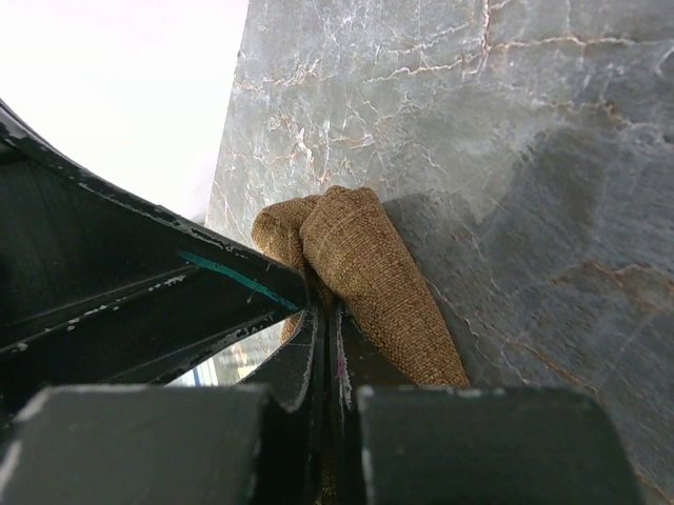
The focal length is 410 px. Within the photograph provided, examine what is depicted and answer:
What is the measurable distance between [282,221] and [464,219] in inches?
2.41

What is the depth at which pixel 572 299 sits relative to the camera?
89 millimetres

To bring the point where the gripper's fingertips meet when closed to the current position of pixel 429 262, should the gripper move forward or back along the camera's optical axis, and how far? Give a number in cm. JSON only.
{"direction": "back", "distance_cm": 2.2}

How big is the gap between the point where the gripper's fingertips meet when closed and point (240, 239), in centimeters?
15.9

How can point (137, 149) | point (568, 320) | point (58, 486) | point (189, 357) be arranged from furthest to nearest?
point (137, 149) → point (189, 357) → point (568, 320) → point (58, 486)

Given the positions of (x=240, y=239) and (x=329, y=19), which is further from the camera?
(x=240, y=239)

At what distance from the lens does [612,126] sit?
81 millimetres

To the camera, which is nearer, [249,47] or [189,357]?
[189,357]

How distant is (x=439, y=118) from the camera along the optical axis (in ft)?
0.398

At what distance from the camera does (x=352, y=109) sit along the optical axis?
0.529ft

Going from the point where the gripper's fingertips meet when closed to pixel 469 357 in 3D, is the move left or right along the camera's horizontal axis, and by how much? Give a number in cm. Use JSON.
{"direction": "right", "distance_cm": 3.9}

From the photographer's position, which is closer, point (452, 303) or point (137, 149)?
point (452, 303)

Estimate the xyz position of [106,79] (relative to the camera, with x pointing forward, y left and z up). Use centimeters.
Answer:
(33.8, 18.9, 14.5)

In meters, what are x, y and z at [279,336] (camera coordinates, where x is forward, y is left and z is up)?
(0.234, 0.031, -0.047)

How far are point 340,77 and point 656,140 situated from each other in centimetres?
12.1

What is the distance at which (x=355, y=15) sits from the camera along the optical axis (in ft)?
0.518

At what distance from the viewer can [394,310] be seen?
0.381 feet

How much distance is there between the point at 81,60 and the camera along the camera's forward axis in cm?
32.2

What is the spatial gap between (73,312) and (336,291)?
70mm

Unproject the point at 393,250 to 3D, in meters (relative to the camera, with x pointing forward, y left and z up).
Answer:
(0.122, -0.017, 0.001)

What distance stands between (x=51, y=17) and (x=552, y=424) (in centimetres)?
39.0

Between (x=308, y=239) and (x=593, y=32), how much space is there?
88mm

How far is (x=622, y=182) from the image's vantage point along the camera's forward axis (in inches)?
3.13

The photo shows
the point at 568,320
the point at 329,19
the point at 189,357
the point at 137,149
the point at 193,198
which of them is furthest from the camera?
the point at 193,198

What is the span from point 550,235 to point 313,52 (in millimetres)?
143

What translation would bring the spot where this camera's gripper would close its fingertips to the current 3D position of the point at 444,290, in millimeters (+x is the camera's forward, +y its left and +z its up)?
(-27, -34, 10)

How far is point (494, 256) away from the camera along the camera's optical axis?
0.106 metres
